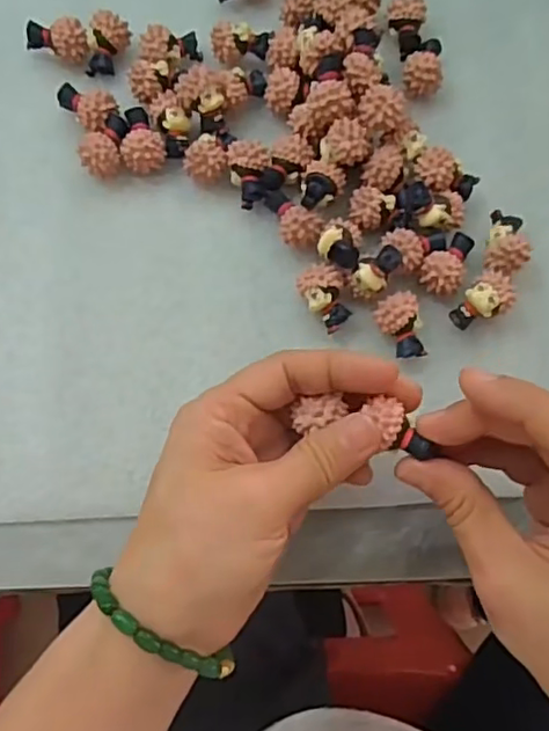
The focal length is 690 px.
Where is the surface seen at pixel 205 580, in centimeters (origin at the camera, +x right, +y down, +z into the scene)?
(-2.2, 6.8, 21.5)

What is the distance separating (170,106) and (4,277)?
115 mm

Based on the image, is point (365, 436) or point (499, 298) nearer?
point (365, 436)

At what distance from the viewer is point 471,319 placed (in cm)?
31.5

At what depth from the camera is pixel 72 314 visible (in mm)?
326

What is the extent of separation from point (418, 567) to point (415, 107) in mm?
230

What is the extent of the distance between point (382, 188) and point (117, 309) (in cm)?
13.7

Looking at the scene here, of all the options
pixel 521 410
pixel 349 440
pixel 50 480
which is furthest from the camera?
pixel 50 480

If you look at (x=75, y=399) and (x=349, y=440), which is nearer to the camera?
(x=349, y=440)

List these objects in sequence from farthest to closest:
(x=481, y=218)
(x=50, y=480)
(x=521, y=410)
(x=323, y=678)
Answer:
(x=323, y=678)
(x=481, y=218)
(x=50, y=480)
(x=521, y=410)

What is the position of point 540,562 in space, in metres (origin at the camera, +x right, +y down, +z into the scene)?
(0.087, 0.065, 0.226)

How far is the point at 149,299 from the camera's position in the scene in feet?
1.08

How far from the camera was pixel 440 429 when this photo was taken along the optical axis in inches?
9.37

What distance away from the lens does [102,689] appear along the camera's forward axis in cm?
21.7

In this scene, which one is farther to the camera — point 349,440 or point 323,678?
point 323,678

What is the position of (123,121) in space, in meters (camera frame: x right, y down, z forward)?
(-0.073, -0.119, 0.339)

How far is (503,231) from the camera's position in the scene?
0.32m

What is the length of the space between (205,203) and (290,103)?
6.4 centimetres

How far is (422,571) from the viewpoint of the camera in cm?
30.0

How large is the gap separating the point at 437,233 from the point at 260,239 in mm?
84

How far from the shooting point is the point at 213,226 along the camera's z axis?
1.114 ft

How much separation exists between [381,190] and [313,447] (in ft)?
0.48

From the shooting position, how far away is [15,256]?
335 millimetres
